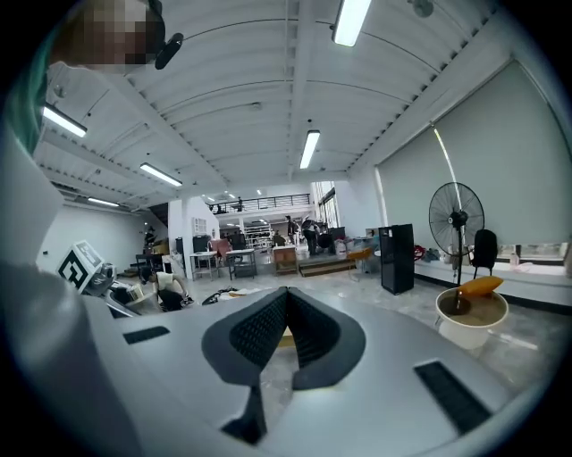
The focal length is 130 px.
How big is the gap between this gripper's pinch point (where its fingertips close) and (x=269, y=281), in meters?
3.496

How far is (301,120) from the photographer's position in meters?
1.923

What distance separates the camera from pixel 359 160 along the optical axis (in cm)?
332.9

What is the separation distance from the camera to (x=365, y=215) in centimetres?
363.8

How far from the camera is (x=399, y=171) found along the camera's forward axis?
2356mm

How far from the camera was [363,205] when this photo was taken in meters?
3.666

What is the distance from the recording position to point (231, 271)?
385.4 centimetres

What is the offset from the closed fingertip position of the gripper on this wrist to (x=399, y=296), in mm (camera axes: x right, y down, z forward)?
(1708, 1105, 1441)

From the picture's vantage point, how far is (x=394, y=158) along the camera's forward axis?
7.896ft

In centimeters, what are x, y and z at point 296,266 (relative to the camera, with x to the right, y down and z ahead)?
(21.8, 132.6, 382.7)

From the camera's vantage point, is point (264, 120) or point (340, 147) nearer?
point (264, 120)

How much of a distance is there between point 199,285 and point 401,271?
448.0 centimetres

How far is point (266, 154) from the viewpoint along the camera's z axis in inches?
112.99

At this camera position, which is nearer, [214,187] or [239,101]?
[239,101]

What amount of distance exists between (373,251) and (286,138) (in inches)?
123.67

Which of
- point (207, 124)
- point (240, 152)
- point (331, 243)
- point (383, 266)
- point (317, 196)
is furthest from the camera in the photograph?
point (317, 196)

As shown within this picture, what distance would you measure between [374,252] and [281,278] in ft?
7.897

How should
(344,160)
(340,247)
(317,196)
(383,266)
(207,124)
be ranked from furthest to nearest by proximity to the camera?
(317,196) > (340,247) > (344,160) > (383,266) > (207,124)

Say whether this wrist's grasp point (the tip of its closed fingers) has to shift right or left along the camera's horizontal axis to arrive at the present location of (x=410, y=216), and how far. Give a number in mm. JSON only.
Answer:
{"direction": "right", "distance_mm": 2519}

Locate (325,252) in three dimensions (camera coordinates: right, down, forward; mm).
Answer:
(1413, 1178, 4972)

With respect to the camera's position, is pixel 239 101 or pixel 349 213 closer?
pixel 239 101

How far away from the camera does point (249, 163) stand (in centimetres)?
316.7

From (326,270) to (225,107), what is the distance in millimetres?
3954

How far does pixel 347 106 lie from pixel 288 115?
3.072 feet

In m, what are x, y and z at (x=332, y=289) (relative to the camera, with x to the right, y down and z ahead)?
(0.843, 1.310, 2.343)

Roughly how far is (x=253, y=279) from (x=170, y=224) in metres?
3.688

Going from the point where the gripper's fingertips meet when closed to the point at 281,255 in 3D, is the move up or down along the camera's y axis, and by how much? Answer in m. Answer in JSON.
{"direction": "down", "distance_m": 0.895}
